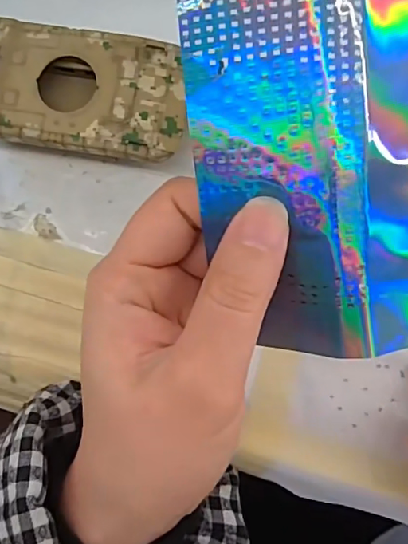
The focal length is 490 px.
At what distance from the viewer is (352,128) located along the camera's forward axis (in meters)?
0.139

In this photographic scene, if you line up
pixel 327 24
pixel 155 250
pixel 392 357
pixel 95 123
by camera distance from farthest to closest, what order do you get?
pixel 392 357, pixel 95 123, pixel 155 250, pixel 327 24

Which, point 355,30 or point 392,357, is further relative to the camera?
point 392,357

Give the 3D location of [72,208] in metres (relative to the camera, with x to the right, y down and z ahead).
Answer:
(-0.060, -0.029, 0.218)

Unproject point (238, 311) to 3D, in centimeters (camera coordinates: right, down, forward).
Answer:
(0.9, 1.1, 14.1)

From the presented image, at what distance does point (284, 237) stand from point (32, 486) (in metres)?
0.115

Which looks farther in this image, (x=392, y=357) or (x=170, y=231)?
(x=392, y=357)

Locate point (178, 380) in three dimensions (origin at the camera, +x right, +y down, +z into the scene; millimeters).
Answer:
(-8, 31, 144)

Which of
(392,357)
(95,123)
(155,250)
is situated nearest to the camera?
(155,250)

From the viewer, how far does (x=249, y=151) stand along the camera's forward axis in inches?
5.66

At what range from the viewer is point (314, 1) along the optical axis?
127 millimetres

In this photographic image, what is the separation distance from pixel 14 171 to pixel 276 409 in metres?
0.155

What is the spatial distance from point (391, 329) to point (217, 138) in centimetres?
8.0

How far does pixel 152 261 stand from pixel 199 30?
0.069 meters

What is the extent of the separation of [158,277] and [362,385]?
0.358 feet

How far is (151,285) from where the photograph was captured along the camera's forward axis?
15.7 centimetres

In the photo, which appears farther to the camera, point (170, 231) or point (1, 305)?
point (1, 305)

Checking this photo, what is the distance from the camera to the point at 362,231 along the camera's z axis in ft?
0.485

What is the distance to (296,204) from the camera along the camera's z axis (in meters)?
0.147

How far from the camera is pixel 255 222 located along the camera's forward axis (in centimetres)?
14.6

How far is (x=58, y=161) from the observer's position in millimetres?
218

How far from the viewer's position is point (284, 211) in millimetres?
147

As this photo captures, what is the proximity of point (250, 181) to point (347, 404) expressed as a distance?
11.7cm
